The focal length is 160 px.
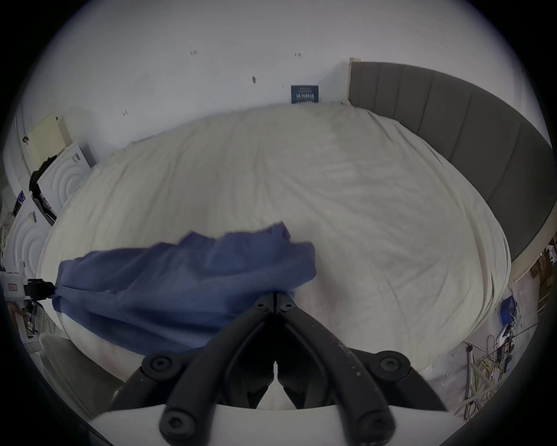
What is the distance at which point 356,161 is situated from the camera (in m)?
0.34

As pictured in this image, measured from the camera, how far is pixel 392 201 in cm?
25.7

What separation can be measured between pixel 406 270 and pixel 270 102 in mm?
1110

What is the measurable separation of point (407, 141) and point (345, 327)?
55.1cm

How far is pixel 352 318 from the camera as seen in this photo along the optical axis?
0.16m

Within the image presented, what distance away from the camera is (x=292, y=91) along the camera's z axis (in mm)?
824

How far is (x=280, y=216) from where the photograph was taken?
0.852ft

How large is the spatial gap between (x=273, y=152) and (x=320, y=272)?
306 millimetres

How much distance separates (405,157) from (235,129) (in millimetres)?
559

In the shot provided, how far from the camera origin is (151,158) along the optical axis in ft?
1.56

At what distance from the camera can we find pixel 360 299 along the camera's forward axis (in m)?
0.17

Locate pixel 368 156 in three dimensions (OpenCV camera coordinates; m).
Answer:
(0.222, -0.166, 0.348)

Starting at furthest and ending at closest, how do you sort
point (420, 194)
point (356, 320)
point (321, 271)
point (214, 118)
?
1. point (214, 118)
2. point (420, 194)
3. point (321, 271)
4. point (356, 320)

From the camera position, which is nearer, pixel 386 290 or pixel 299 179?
pixel 386 290

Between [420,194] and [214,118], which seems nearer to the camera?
[420,194]

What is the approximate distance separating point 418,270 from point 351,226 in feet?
0.41

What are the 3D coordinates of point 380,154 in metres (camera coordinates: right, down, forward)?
(0.262, -0.177, 0.349)

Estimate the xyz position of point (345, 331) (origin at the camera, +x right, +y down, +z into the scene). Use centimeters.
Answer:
(7.5, 12.2, 15.0)

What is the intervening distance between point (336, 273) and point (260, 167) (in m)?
0.27

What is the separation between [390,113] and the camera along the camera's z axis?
18.35 inches

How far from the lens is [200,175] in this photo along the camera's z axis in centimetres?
34.9

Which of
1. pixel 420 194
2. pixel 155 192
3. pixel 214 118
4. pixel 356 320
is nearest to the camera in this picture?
pixel 356 320
